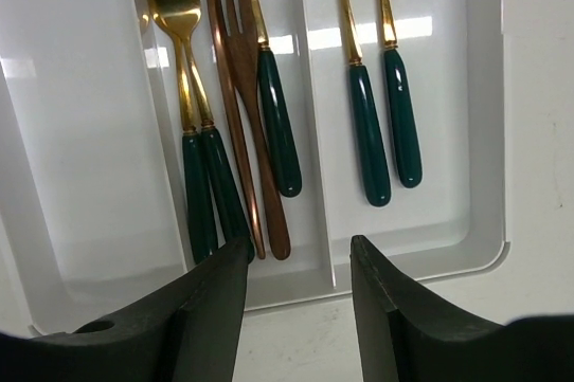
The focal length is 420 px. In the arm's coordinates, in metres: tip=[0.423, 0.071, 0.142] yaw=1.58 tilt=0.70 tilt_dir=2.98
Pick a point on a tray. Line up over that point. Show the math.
Tray: at (78, 146)
Where the gripper would land: (280, 194)
Gap right in the picture ≈ -0.110 m
Gap up in the picture ≈ 0.029 m
Picture right, in the arm's axes = (cos(yaw), sin(yaw)) = (cos(1.58), sin(1.58)) = (-0.009, 1.000)
Picture up, in the arm's axes = (-sin(yaw), cos(yaw)) = (-1.000, -0.009)
Move = gap right * picture right + gap up * picture up = -0.110 * (-0.009, 1.000) + 0.029 * (-1.000, -0.009) = (-0.028, -0.110) m
Goal = tip + move = (0.423, 0.071) + (-0.028, -0.110) = (0.395, -0.039) m
Length of the move = sqrt((-0.028)^2 + (-0.110)^2) = 0.114 m
Lined up before moving (within 0.02 m)? 0.114 >= 0.02, so no
